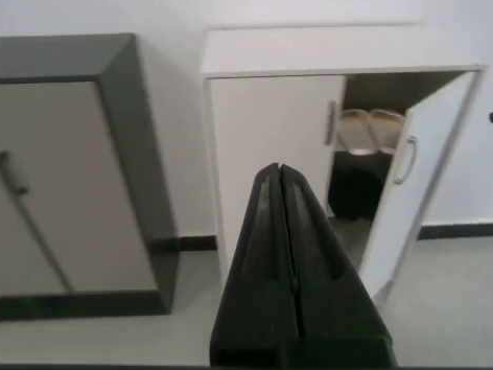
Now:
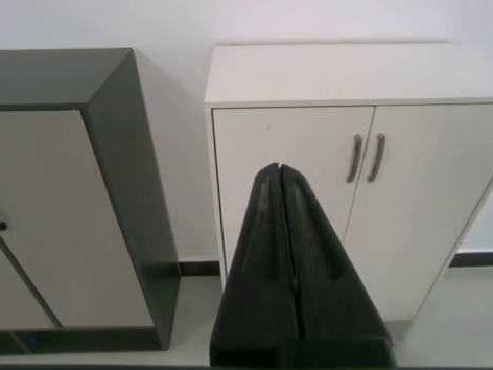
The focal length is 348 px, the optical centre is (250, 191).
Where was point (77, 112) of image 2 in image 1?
[91, 83]
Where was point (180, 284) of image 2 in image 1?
[179, 258]
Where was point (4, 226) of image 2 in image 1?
[24, 191]
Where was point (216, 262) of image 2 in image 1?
[213, 237]
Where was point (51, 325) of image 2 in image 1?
[64, 290]
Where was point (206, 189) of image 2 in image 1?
[203, 165]
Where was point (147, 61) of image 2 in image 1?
[148, 45]
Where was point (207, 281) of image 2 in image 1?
[204, 255]
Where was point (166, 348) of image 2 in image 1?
[169, 311]
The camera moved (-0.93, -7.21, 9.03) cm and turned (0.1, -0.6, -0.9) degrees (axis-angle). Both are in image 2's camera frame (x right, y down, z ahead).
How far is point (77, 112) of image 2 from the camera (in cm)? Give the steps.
Match in image 1: (91, 83)
Lens distortion: small
Corrected for the turn = (91, 83) rotated by (-0.1, 0.6, 0.9) degrees = (97, 82)
Disparity in y = 82 - 112 = -30 px
Pixels from centre = 82 - 191 = -109 px
Depth = (focal length × move down - pixels from centre × move ahead) / disparity = (348 × (-7.21) - (-109) × 9.03) / (-30) = (-2509.08 - (-984.27)) / (-30) = -1524.81 / (-30) = 50.8 cm
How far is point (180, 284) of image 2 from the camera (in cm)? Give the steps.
Match in image 1: (179, 258)
Lens distortion: small
Corrected for the turn = (179, 258) rotated by (-0.1, 0.6, 0.9) degrees = (182, 257)
Disparity in y = 257 - 284 = -27 px
Pixels from centre = 257 - 191 = 66 px
Depth = (focal length × move down - pixels from centre × move ahead) / disparity = (348 × (-7.21) - 66 × 9.03) / (-27) = (-2509.08 - 595.98) / (-27) = -3105.06 / (-27) = 115.0 cm
